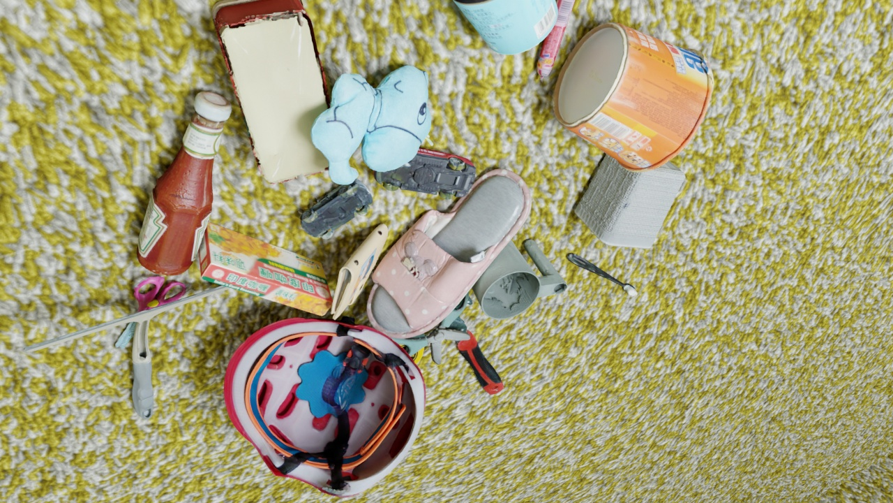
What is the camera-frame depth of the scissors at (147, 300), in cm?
77.4
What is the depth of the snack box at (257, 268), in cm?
74.9
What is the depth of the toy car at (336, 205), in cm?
75.1
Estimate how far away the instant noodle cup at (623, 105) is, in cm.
71.8
